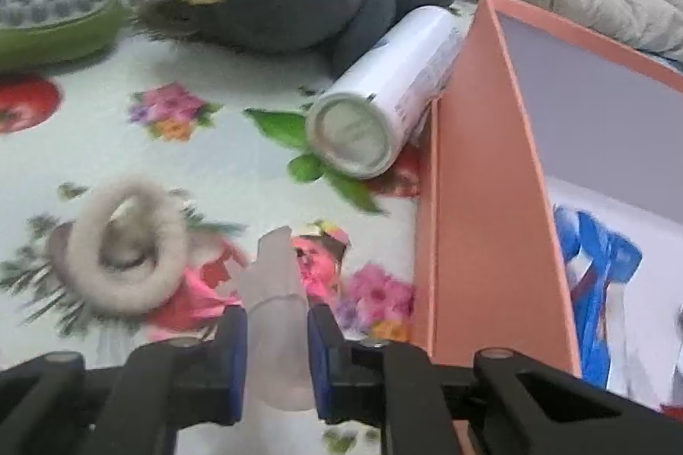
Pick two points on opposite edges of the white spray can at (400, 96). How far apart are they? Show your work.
Real size: about 5.5 cm
Opposite edges: (356, 62), (424, 115)
Size in the image = sqrt((424 - 356)^2 + (115 - 62)^2) = 86 px
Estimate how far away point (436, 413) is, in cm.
7.1
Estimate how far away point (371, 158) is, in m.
0.34
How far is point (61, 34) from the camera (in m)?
0.35
